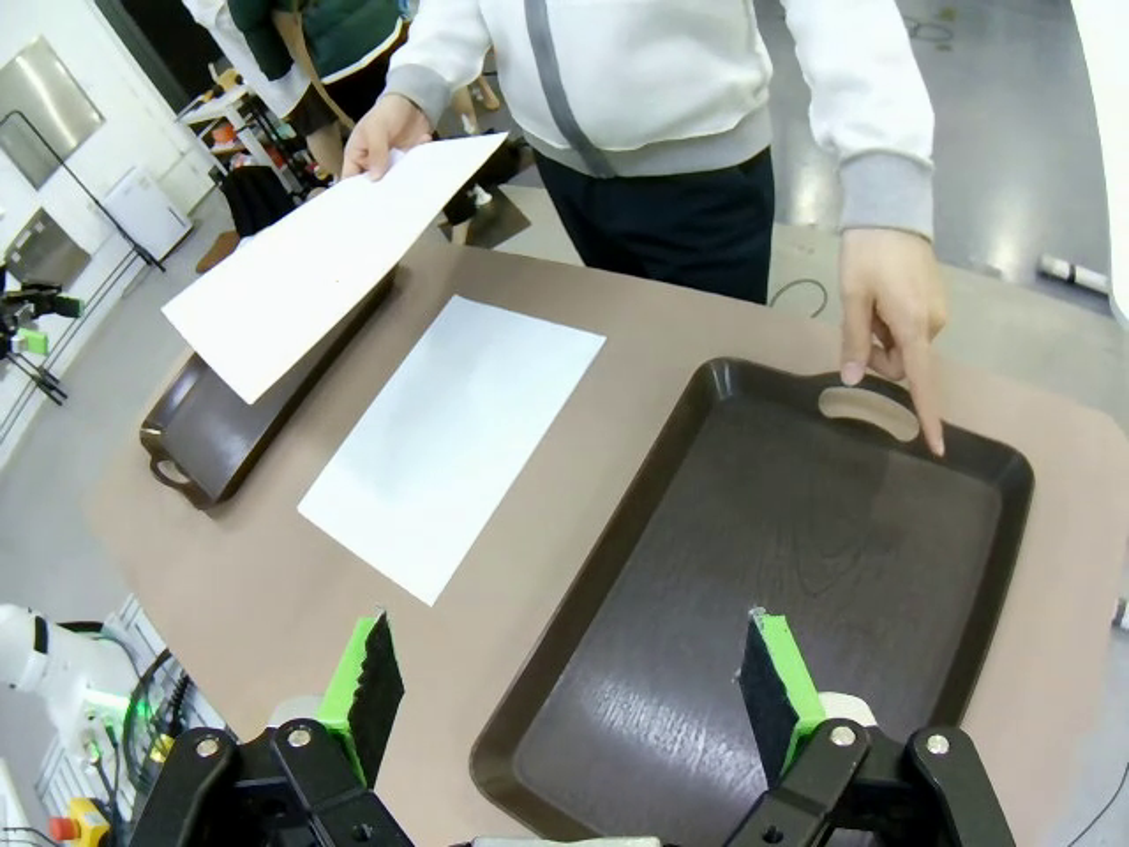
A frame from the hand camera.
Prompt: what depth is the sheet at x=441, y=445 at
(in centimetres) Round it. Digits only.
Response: 60

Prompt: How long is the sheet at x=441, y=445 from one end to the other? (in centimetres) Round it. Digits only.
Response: 29

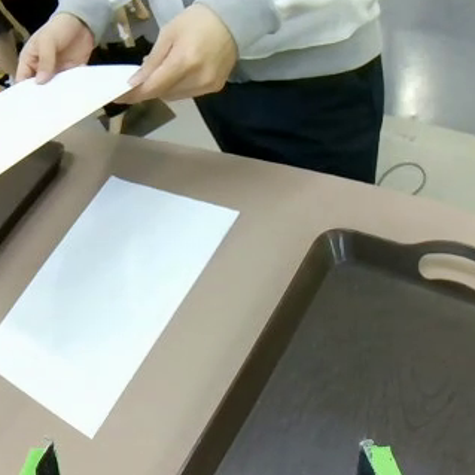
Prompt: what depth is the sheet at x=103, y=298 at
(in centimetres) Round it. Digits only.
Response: 60

